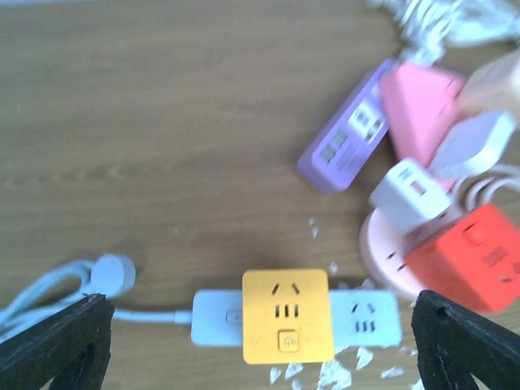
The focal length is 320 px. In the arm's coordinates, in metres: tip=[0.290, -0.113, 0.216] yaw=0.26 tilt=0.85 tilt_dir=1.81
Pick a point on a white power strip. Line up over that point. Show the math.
White power strip: at (366, 314)
Going straight down, the gripper lands at: (258, 324)
Offset right in the image ≈ 0.089 m
Offset up in the image ≈ 0.007 m
Image right, in the arm's axes = (cos(yaw), sin(yaw)) = (cos(0.26), sin(0.26)) = (0.966, 0.257)
Image up, in the arm's axes = (-sin(yaw), cos(yaw)) = (-0.257, 0.966)
Move = offset right * image right + offset up * image up = 0.089 * (0.966, 0.257) + 0.007 * (-0.257, 0.966) = (0.084, 0.030) m
Goal = tip + move = (0.290, -0.113) + (0.084, 0.030) = (0.374, -0.083) m
Length of the move = sqrt(0.084^2 + 0.030^2) = 0.089 m
Lined up before moving (within 0.02 m)? 0.089 >= 0.02, so no
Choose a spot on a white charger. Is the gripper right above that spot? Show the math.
White charger: at (409, 197)
Going straight down, the gripper lands at: (258, 324)
Offset right in the image ≈ 0.119 m
Offset up in the image ≈ 0.092 m
Image right, in the arm's axes = (cos(yaw), sin(yaw)) = (cos(0.26), sin(0.26)) = (0.966, 0.257)
Image up, in the arm's axes = (-sin(yaw), cos(yaw)) = (-0.257, 0.966)
Move = offset right * image right + offset up * image up = 0.119 * (0.966, 0.257) + 0.092 * (-0.257, 0.966) = (0.091, 0.119) m
Goal = tip + move = (0.290, -0.113) + (0.091, 0.119) = (0.381, 0.006) m
Length of the move = sqrt(0.091^2 + 0.119^2) = 0.150 m
Lined up (within 0.02 m)? 0.150 >= 0.02, so no
